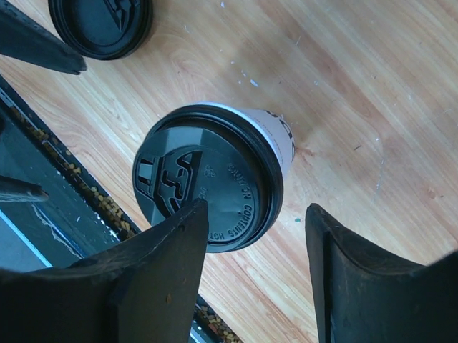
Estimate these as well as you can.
- lateral gap to the black lid at (x=103, y=26): 14.3cm left
- camera range to the black lid at (x=103, y=26): 27.5cm
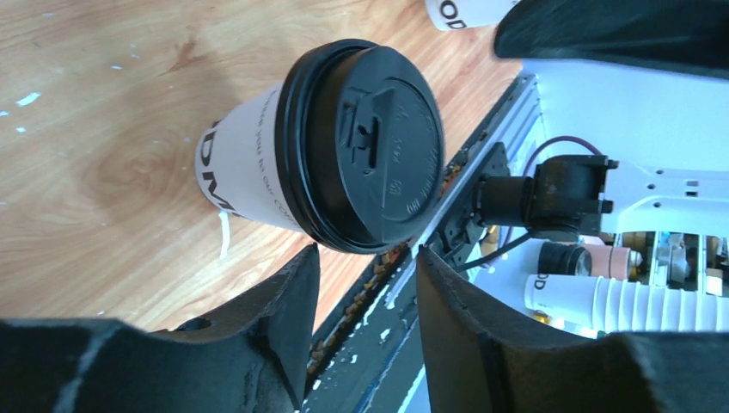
- lateral gap to the black lid at (x=358, y=122): 0.3cm left
- camera range to the black lid at (x=358, y=122): 13.2cm
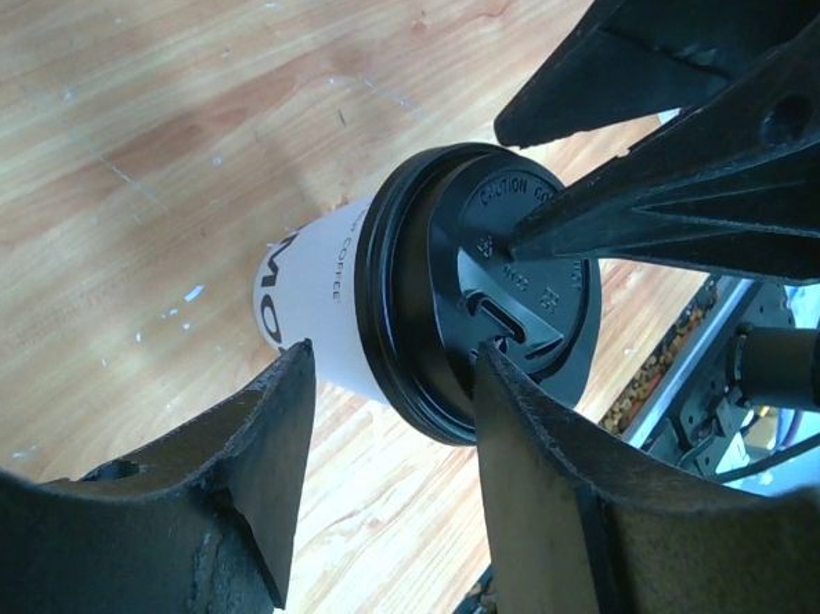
- lateral gap to the black lid at (x=447, y=296): 1.4cm right
- camera range to the black lid at (x=447, y=296): 15.5cm
